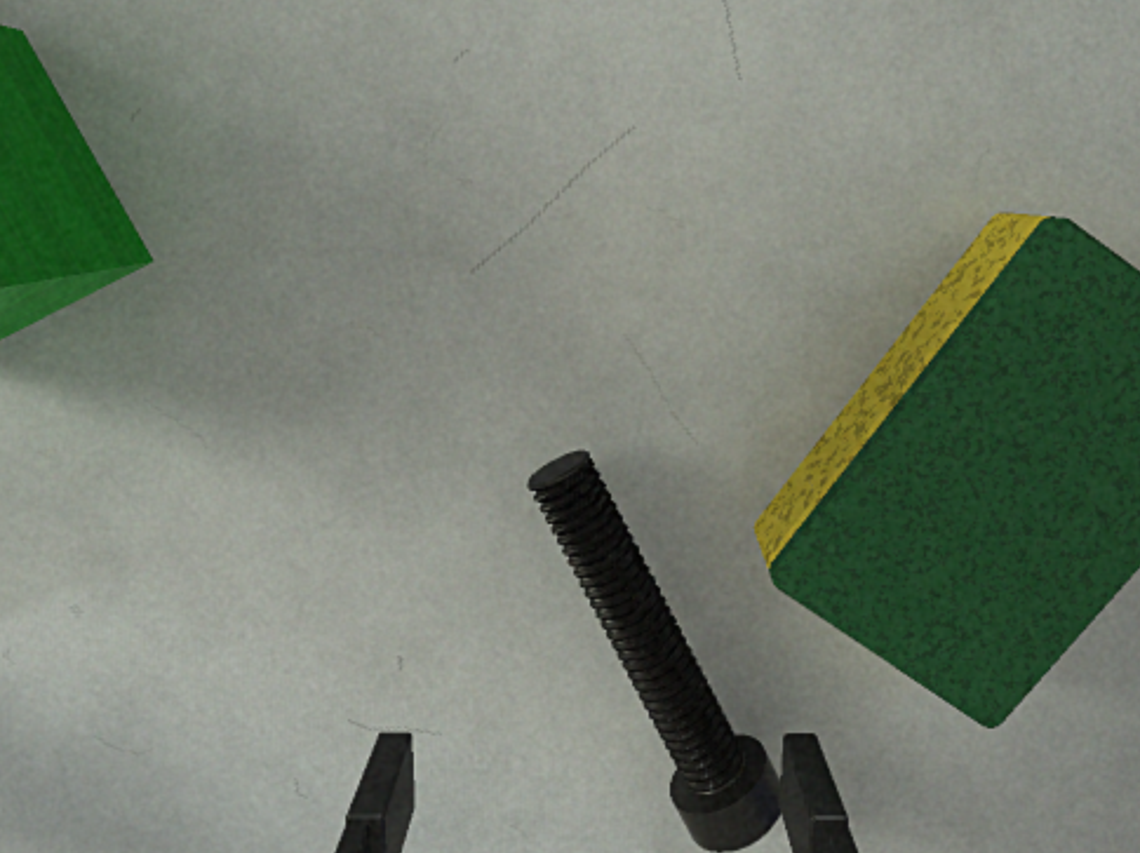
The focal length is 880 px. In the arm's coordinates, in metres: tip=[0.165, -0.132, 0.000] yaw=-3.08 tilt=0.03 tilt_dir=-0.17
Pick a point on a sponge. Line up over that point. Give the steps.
Sponge: pixel (1014, 464)
Where the gripper would land: (604, 633)
Gap right in the image ≈ 0.080 m
Gap up in the image ≈ 0.054 m
Image right, in the arm's axes = (cos(yaw), sin(yaw)) = (cos(-3.08), sin(-3.08)) = (-0.998, -0.062)
Image up, in the arm's axes = (-sin(yaw), cos(yaw)) = (0.062, -0.998)
Move = gap right × image right + gap up × image up = 0.080 × (-0.998, -0.062) + 0.054 × (0.062, -0.998) = (-0.076, -0.059) m
New position = tip + move = (0.165, -0.132) + (-0.076, -0.059) = (0.089, -0.191) m
Distance to move = √((-0.076)² + (-0.059)²) = 0.096 m
Lined up before moving (within 0.02 m)? 0.096 ≥ 0.02, so no
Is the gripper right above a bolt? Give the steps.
Bolt: pixel (659, 663)
Where the gripper would land: (604, 633)
Gap right in the image ≈ 0.012 m
Gap up in the image ≈ 0.004 m
Image right, in the arm's axes = (cos(yaw), sin(yaw)) = (cos(-3.08), sin(-3.08)) = (-0.998, -0.062)
Image up, in the arm's axes = (-sin(yaw), cos(yaw)) = (0.062, -0.998)
Move = gap right × image right + gap up × image up = 0.012 × (-0.998, -0.062) + 0.004 × (0.062, -0.998) = (-0.012, -0.005) m
New position = tip + move = (0.165, -0.132) + (-0.012, -0.005) = (0.153, -0.137) m
Distance to move = √((-0.012)² + (-0.005)²) = 0.013 m
Lined up (within 0.02 m)? 0.013 < 0.02, so yes
